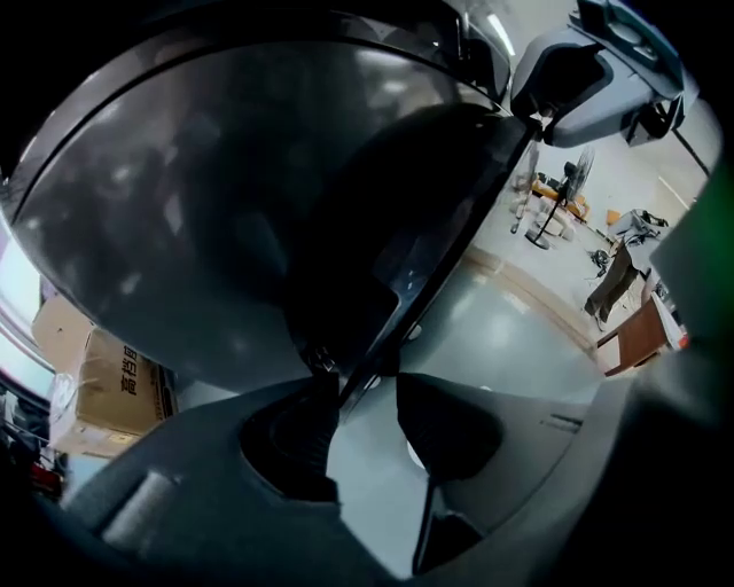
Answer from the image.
Quick one: depth of pixel column 491, row 384?
A) 22 inches
B) 48 inches
A)
What's the camera's distance to pixel column 374, row 436?
A) 11 inches
B) 19 inches
B)
How much distance separates the camera from pixel column 352, row 422?
A) 114 inches
B) 20 inches
C) 64 inches
D) 36 inches
B)
From where this photo was taken, how far away is pixel column 482, row 315?
A) 57 inches
B) 31 inches
C) 17 inches
B)
Is the camera closer to pixel column 399, row 445 than to pixel column 501, row 307?
A) No
B) Yes
B)
Give the depth of pixel column 383, row 436 relative to the camera.
A) 28 inches
B) 19 inches
B)
